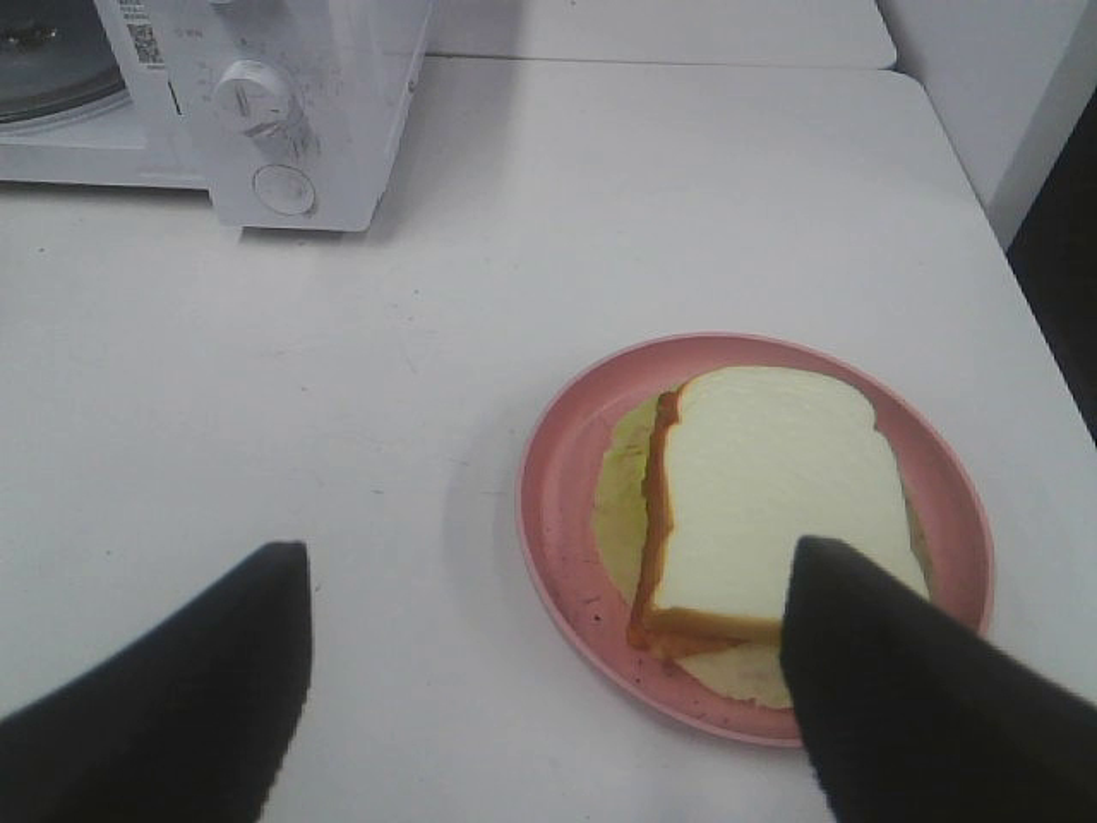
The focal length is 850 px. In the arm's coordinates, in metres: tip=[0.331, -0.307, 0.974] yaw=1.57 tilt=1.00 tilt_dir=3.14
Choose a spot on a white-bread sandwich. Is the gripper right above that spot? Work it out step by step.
White-bread sandwich: at (761, 504)
Where the gripper would land: below the picture
Error right in the picture: about 0.097 m
Error up in the picture: about 0.123 m
Picture right, in the arm's axes = (cos(yaw), sin(yaw)) = (cos(1.57), sin(1.57)) = (0.001, 1.000)
Picture up, in the arm's axes = (-sin(yaw), cos(yaw)) = (-1.000, 0.001)
Move = error right * picture right + error up * picture up = 0.097 * (0.001, 1.000) + 0.123 * (-1.000, 0.001) = (-0.123, 0.097) m
Goal = tip + move = (0.331, -0.307) + (-0.123, 0.097) = (0.208, -0.210) m
Distance to move = sqrt((-0.123)^2 + 0.097^2) = 0.157 m
Lined up (within 0.02 m)? 0.157 >= 0.02, so no
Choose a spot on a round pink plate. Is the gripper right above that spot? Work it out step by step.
Round pink plate: at (559, 516)
Where the gripper would land: below the picture
Error right in the picture: about 0.016 m
Error up in the picture: about 0.142 m
Picture right, in the arm's axes = (cos(yaw), sin(yaw)) = (cos(1.57), sin(1.57)) = (0.001, 1.000)
Picture up, in the arm's axes = (-sin(yaw), cos(yaw)) = (-1.000, 0.001)
Move = error right * picture right + error up * picture up = 0.016 * (0.001, 1.000) + 0.142 * (-1.000, 0.001) = (-0.142, 0.016) m
Goal = tip + move = (0.331, -0.307) + (-0.142, 0.016) = (0.189, -0.291) m
Distance to move = sqrt((-0.142)^2 + 0.016^2) = 0.143 m
Lined up (within 0.02 m)? 0.143 >= 0.02, so no
